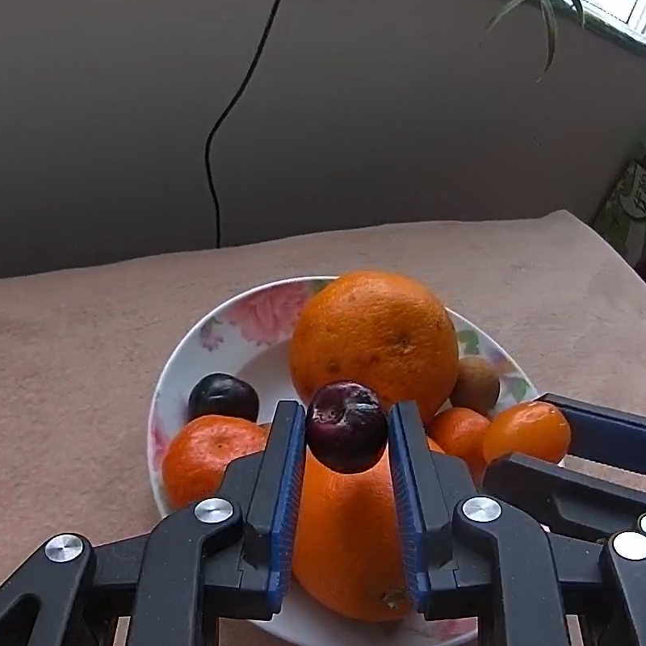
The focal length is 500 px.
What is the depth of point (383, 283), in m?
0.205
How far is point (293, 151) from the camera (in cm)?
43.4
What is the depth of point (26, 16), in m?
0.245
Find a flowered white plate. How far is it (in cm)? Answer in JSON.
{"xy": [242, 339], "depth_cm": 22.0}
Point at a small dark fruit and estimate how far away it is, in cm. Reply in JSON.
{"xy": [346, 416], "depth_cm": 11.9}
